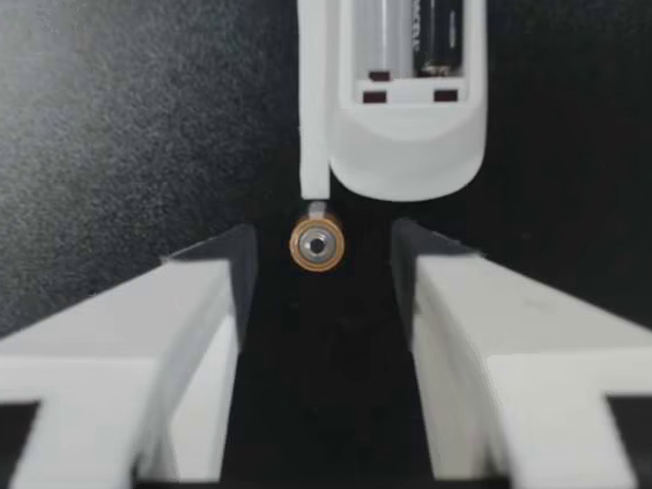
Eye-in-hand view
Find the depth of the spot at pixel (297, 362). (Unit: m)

~0.240m

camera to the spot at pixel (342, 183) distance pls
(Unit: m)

~0.232m

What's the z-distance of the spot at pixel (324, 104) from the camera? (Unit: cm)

~22.7cm

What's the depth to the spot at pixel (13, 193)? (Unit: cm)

~23.2cm

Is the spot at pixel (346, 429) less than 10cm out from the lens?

No

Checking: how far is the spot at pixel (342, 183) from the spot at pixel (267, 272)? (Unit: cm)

~3.7cm

